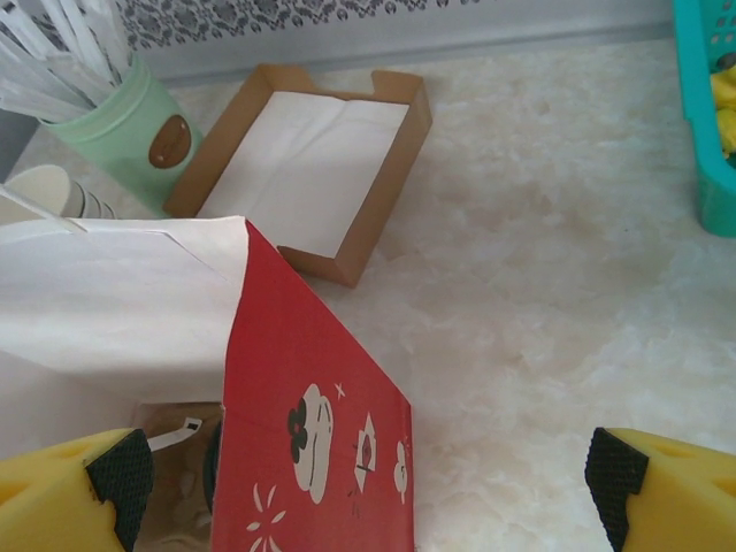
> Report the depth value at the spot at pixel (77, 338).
The camera sees the spot at pixel (77, 338) at a depth of 24.9 cm.
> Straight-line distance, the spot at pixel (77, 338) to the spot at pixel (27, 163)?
The distance of the spot at pixel (77, 338) from the spot at pixel (27, 163) is about 57.0 cm.
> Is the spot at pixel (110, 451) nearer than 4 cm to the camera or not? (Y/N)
N
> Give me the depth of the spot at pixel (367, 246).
The spot at pixel (367, 246) appears at a camera distance of 41.4 cm.
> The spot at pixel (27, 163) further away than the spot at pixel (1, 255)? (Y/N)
Y
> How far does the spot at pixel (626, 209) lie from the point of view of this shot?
The image puts the spot at pixel (626, 209) at a depth of 37.8 cm.
